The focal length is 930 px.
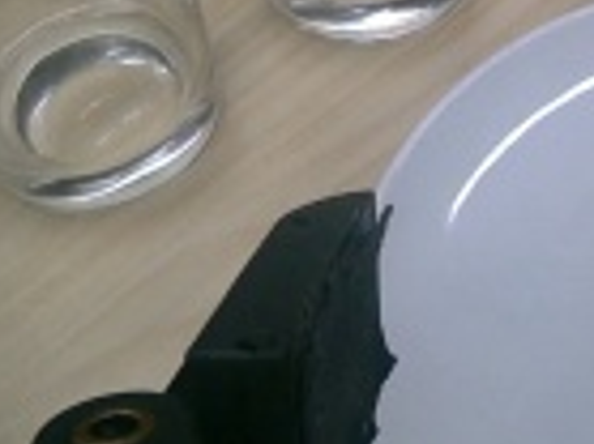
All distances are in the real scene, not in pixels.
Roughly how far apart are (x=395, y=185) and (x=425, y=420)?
5.5 centimetres

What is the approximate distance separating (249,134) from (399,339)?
83mm

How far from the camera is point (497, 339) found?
8.10 inches

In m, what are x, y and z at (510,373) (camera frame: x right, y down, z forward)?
(0.047, 0.034, 0.202)

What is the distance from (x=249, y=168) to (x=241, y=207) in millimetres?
12

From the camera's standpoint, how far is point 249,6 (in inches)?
11.26

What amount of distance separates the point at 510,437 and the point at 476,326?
2.7 centimetres

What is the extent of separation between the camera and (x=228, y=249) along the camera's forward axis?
0.795ft

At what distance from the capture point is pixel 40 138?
0.23 metres

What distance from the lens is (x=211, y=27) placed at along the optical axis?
284mm

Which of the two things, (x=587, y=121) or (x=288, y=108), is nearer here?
(x=587, y=121)

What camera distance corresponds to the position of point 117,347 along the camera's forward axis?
234mm

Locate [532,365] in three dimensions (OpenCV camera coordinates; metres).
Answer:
(0.053, 0.032, 0.203)

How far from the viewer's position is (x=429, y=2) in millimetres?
261

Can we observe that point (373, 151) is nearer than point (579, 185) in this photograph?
No

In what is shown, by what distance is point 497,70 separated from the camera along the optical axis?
0.23 m

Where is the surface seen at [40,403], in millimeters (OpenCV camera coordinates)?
(-57, 42, 230)

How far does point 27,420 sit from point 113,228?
0.05 meters

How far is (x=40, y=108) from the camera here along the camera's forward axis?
0.22m
